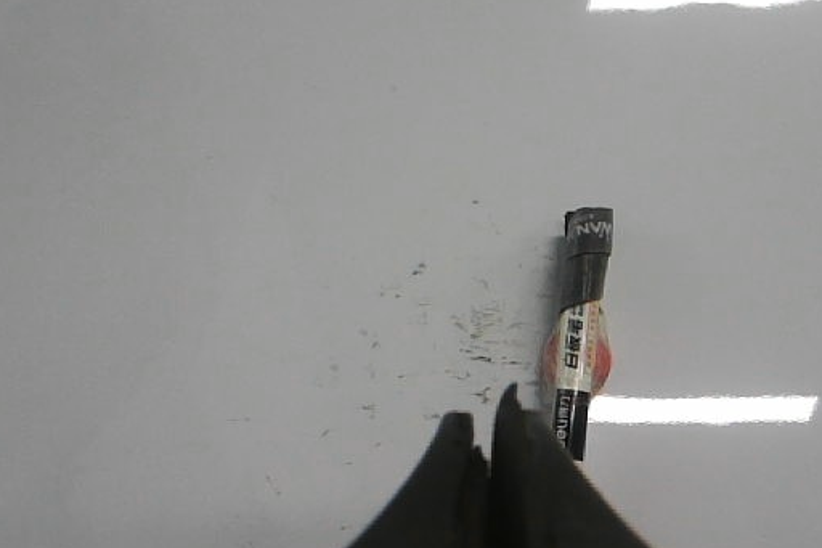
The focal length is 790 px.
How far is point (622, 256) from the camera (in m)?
0.36
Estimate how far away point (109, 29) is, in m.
0.38
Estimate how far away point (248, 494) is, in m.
0.34
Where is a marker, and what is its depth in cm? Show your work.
Location: (577, 365)
Endpoints: (553, 333), (606, 334)
Span in pixels = √((606 − 553)² + (334 − 333)²) = 53 px
Real span ≈ 2.3 cm
Depth = focal length × real span ÷ span in pixels = 790 × 2.3 ÷ 53 = 34.3 cm
